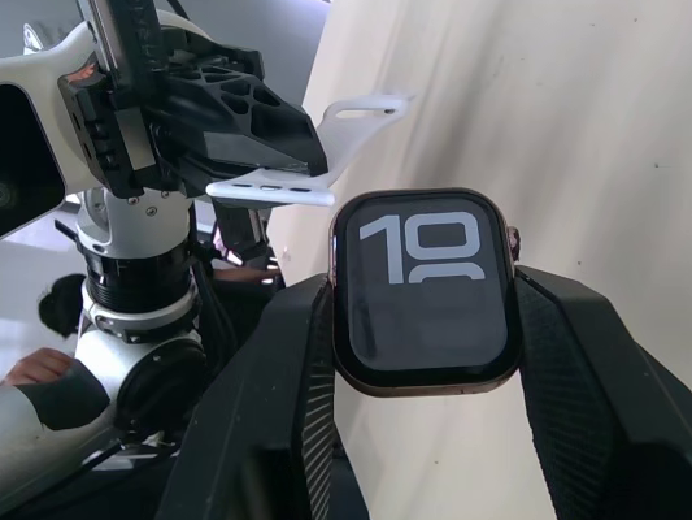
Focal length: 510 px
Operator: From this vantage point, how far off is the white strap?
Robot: about 121 millimetres
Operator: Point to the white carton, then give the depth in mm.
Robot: no white carton in view
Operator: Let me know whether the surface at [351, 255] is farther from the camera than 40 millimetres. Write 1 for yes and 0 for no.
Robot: 1
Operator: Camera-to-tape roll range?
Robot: no tape roll in view
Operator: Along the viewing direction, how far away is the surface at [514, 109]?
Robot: about 223 millimetres
